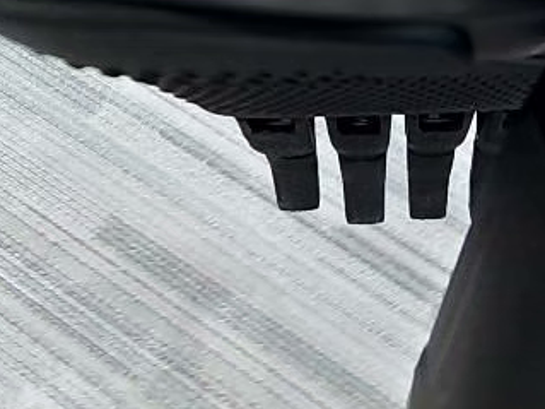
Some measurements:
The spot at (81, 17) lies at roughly 7 centimetres from the camera.
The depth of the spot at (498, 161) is 7 centimetres.
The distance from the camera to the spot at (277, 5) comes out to 6 centimetres.
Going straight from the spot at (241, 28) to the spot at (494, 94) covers 4 centimetres.
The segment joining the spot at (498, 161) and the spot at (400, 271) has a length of 63 centimetres.
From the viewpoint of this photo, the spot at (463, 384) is 7 centimetres away.
